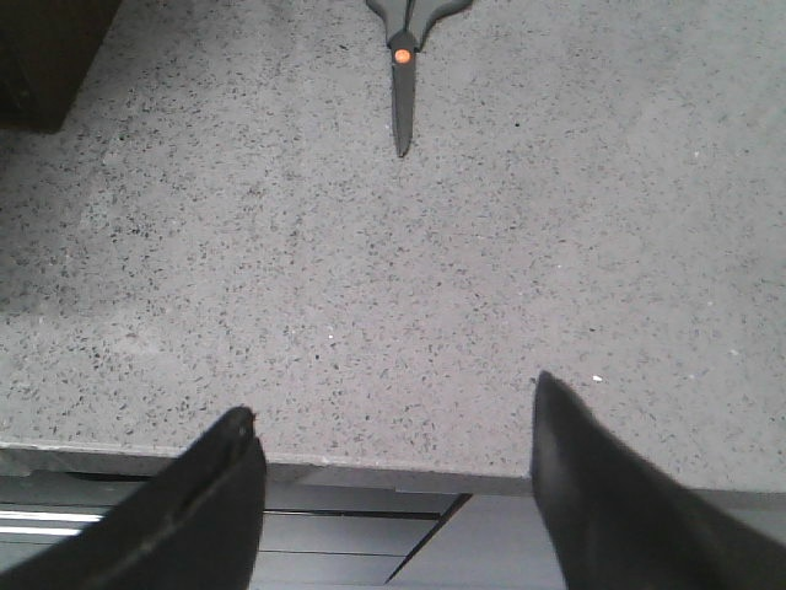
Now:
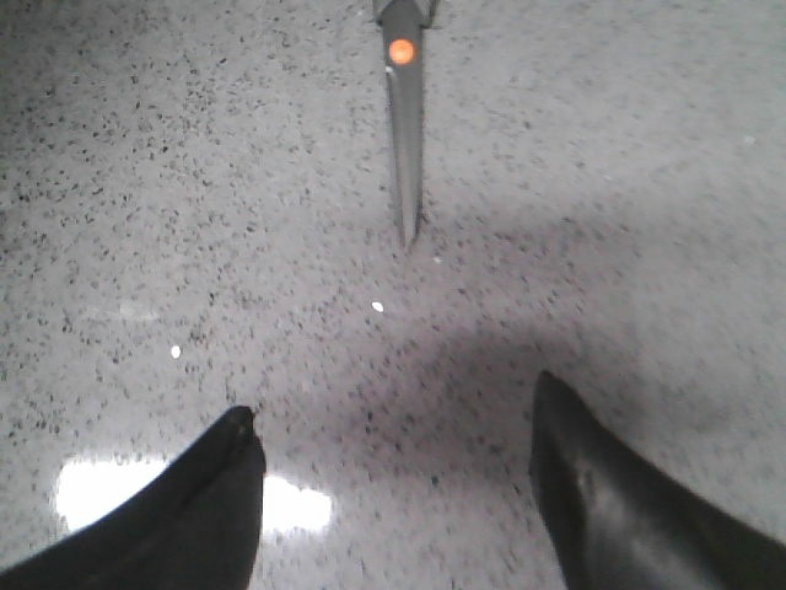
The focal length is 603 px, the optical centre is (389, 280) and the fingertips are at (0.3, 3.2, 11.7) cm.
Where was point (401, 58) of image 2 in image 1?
[402, 59]
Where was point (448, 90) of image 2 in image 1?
[432, 82]
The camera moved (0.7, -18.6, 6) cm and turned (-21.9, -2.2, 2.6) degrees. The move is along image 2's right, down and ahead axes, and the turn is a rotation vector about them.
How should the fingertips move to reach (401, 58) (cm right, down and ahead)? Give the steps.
Same point in image 1: (402, 59)
Lens distortion: small
With the camera's turn undone = (402, 59) rotated by (21.9, 2.2, -2.6) degrees = (413, -265)
Shift in y = -265 − 58 = -323 px
Pixels from centre = -265 − 280 = -545 px
Depth = (focal length × move down − pixels from centre × move ahead) ÷ shift = (603 × (-18.6) − (-545) × 6) ÷ (-323) = (-11215.8 − (-3270)) ÷ (-323) = -7945.8 ÷ (-323) = 24.6 cm
Right of the camera = (x − centre x) × depth ÷ focal length = (401 − 389) × 24.6 ÷ 603 = 0.5 cm
Down from the camera = (y − centre y) × depth ÷ focal length = (58 − 280) × 24.6 ÷ 603 = -9.1 cm
From the fingertips = (right, down, depth) − fingertips = (0.5, -9.1, 24.6) − (0.3, 3.2, 11.7) = (0.2, -12.3, 12.9) cm
Between the fingers? no
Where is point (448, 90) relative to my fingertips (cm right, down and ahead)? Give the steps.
Same point in image 1: (432, 82)
Lens distortion: small
With the camera's turn undone = (432, 82) rotated by (21.9, 2.2, -2.6) degrees = (452, -232)
Shift in y = -232 − 90 = -322 px
Pixels from centre = -232 − 280 = -512 px
Depth = (focal length × move down − pixels from centre × move ahead) ÷ shift = (603 × (-18.6) − (-512) × 6) ÷ (-322) = (-11215.8 − (-3072)) ÷ (-322) = -8143.8 ÷ (-322) = 25.3 cm
Right of the camera = (x − centre x) × depth ÷ focal length = (448 − 389) × 25.3 ÷ 603 = 2.5 cm
Down from the camera = (y − centre y) × depth ÷ focal length = (90 − 280) × 25.3 ÷ 603 = -8.0 cm
From the fingertips = (right, down, depth) − fingertips = (2.5, -8.0, 25.3) − (0.3, 3.2, 11.7) = (2.2, -11.2, 13.6) cm
Between the fingers? no
